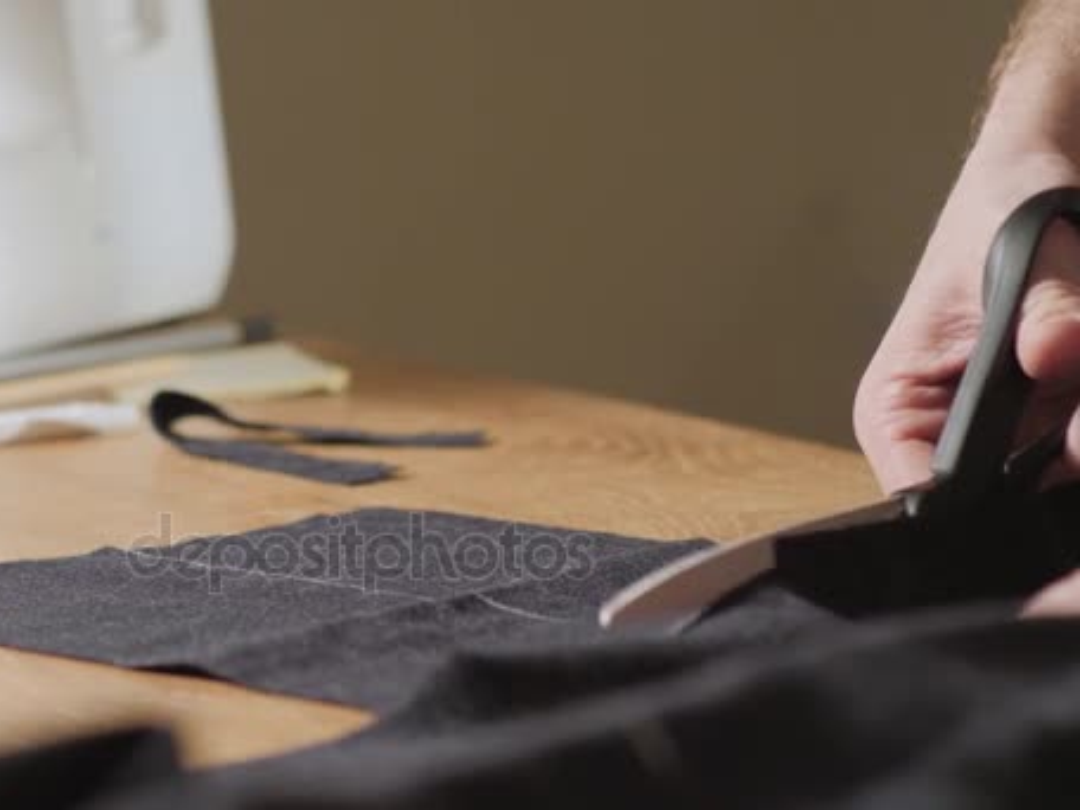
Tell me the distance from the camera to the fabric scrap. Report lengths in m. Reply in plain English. The camera's distance to the fabric scrap comes out to 1.49m.
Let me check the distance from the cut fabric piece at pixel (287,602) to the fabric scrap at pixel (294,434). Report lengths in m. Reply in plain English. A string stretched from the cut fabric piece at pixel (287,602) to the fabric scrap at pixel (294,434) would measure 0.37m.
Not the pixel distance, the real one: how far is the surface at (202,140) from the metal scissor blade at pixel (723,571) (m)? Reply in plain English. The surface at (202,140) and the metal scissor blade at pixel (723,571) are 0.73m apart.
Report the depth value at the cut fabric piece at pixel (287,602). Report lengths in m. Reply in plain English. Seen from the camera, the cut fabric piece at pixel (287,602) lies at a depth of 1.13m.
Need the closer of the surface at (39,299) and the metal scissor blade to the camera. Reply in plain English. Out of the surface at (39,299) and the metal scissor blade, closest to the camera is the metal scissor blade.
